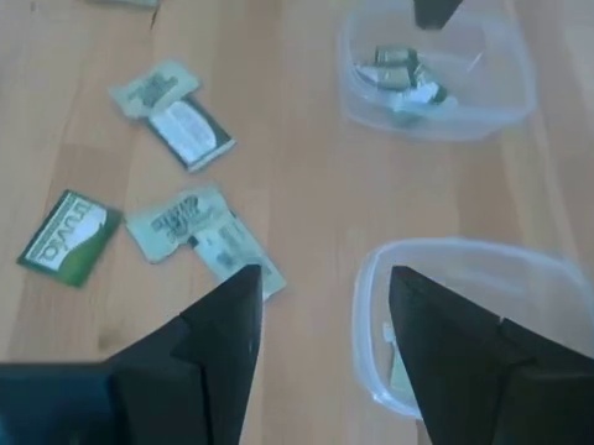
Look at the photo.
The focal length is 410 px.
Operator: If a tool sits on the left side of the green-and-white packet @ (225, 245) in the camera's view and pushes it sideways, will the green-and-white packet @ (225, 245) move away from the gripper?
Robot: No
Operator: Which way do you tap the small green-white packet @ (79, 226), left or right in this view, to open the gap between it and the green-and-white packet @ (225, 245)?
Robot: Left
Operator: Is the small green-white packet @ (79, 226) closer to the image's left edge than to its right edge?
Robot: Yes
